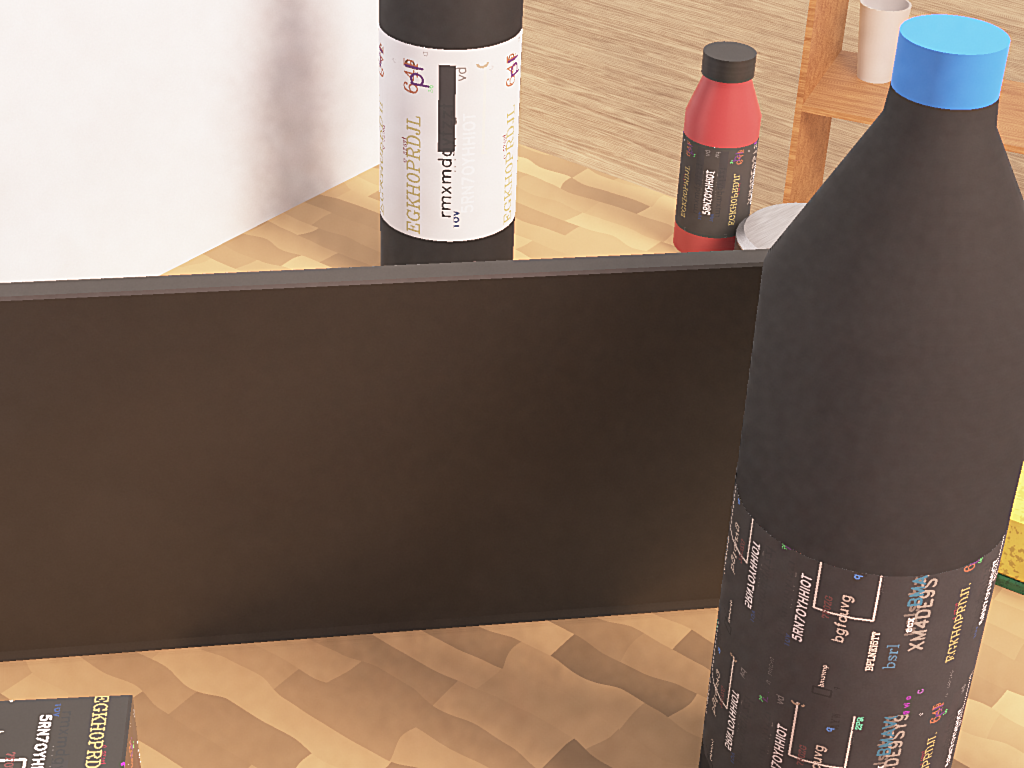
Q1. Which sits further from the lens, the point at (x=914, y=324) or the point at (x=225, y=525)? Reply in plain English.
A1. Checking the point at (x=225, y=525) against the point at (x=914, y=324), the farther from the camera turns out to be the point at (x=225, y=525).

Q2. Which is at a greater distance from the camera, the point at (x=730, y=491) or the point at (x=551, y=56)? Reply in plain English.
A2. For the point at (x=730, y=491) versus the point at (x=551, y=56), the deeper object is the point at (x=551, y=56).

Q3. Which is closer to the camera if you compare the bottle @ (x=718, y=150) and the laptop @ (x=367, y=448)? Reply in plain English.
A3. Looking at the bottle @ (x=718, y=150) and the laptop @ (x=367, y=448), what sits nearer the lens is the laptop.

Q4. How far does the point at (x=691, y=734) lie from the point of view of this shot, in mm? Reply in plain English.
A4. The distance from the camera to the point at (x=691, y=734) is 682 mm.

